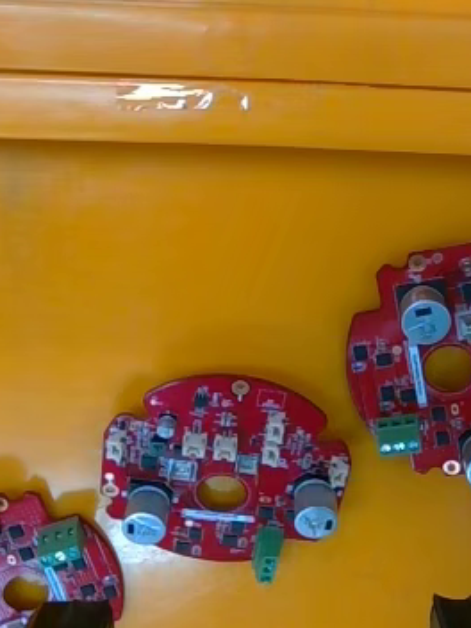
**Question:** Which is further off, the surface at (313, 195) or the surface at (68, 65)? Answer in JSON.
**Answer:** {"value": "surface at (313, 195)"}

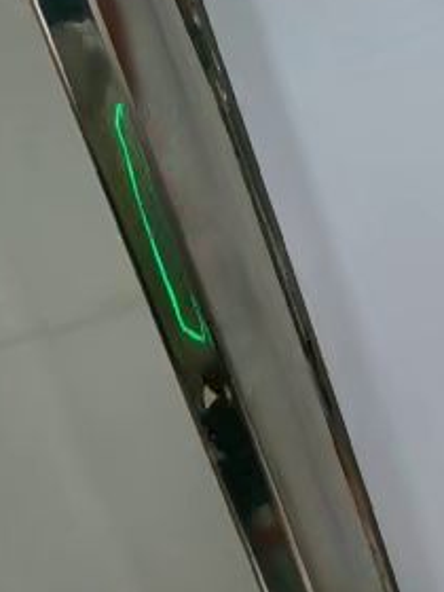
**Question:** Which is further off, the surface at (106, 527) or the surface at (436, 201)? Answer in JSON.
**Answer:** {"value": "surface at (106, 527)"}

